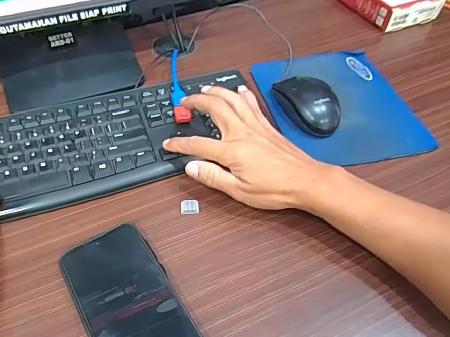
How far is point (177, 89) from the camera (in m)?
0.45
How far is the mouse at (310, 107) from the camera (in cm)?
44.3
